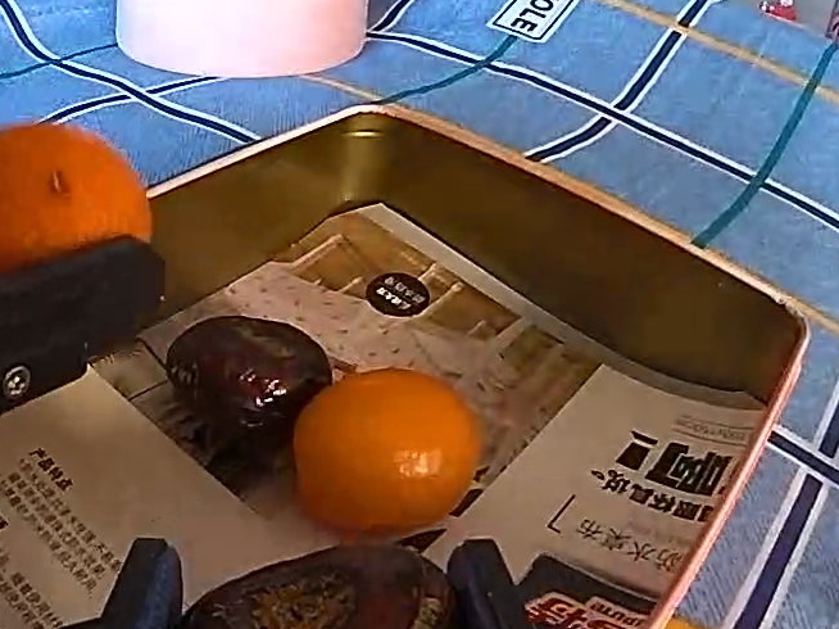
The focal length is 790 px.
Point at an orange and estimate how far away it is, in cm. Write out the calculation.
Pixel: (388, 448)
Edges: (295, 461), (480, 440)
Apparent size = √((480 - 295)² + (461 - 440)²) = 186 px
Actual size ≈ 3.8 cm
Depth = focal length · actual size / apparent size = 790 · 3.8 / 186 = 16.1 cm
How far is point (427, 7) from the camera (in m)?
0.427
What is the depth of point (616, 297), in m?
0.214
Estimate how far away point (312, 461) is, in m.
0.160
